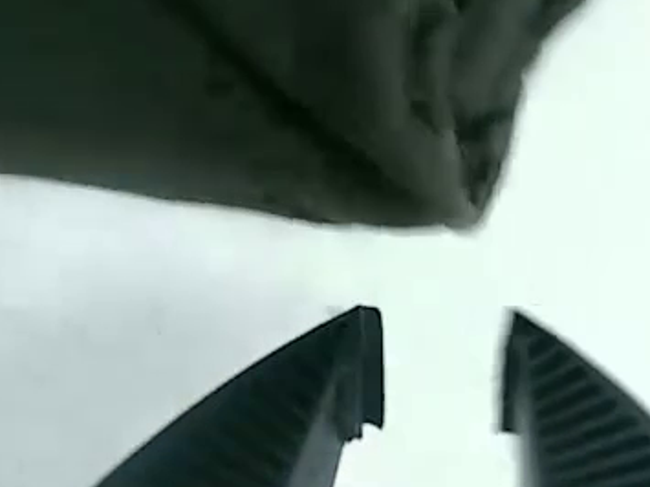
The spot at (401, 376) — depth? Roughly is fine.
7 inches from the camera.
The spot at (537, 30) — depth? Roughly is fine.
6 inches from the camera.
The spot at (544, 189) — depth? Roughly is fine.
7 inches from the camera.
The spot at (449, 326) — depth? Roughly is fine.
7 inches from the camera.
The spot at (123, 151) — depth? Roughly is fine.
7 inches from the camera.
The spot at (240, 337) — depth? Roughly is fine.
7 inches from the camera.
